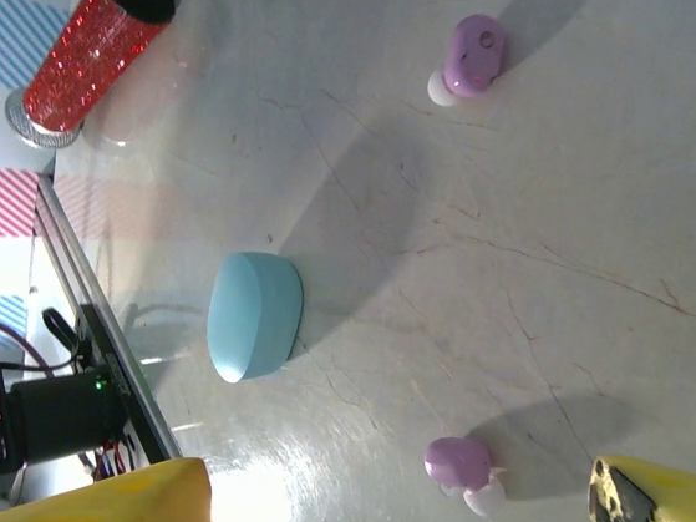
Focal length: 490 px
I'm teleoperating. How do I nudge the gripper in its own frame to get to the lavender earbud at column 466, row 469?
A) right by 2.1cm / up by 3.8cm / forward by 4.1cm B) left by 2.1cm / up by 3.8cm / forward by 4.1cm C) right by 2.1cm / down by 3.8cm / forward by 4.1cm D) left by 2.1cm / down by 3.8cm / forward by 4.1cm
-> C
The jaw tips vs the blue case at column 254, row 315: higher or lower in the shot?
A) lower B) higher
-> A
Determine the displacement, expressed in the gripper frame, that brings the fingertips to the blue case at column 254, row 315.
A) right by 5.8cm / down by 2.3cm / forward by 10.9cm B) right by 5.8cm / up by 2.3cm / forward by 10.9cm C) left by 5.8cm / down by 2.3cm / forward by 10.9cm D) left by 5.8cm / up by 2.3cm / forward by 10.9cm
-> C
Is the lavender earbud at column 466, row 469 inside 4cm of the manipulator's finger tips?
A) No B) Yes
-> A
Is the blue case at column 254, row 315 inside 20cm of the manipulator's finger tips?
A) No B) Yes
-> B
